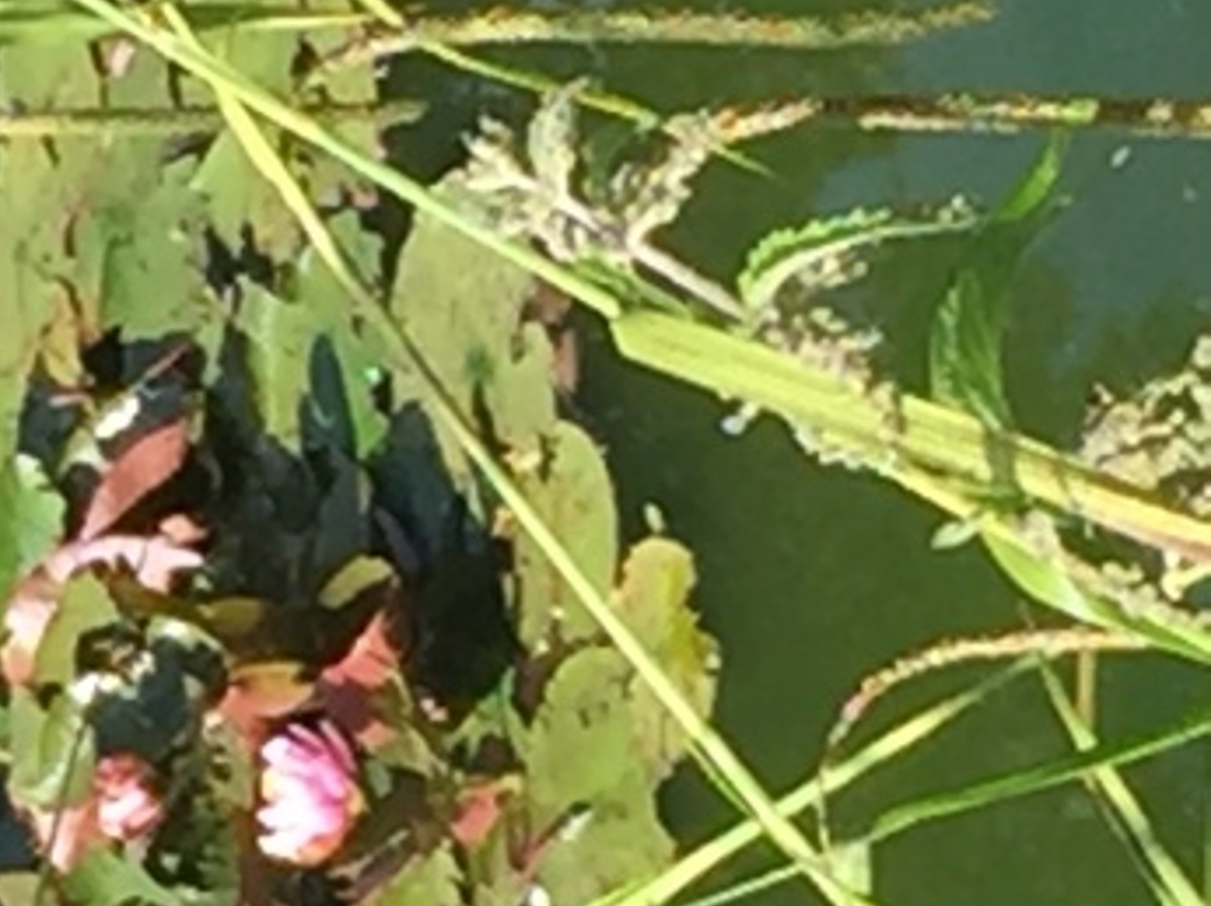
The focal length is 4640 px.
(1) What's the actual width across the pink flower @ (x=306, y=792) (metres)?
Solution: Approximately 0.13 m.
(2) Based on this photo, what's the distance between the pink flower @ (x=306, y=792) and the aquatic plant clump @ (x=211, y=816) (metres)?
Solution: Approximately 0.13 m.
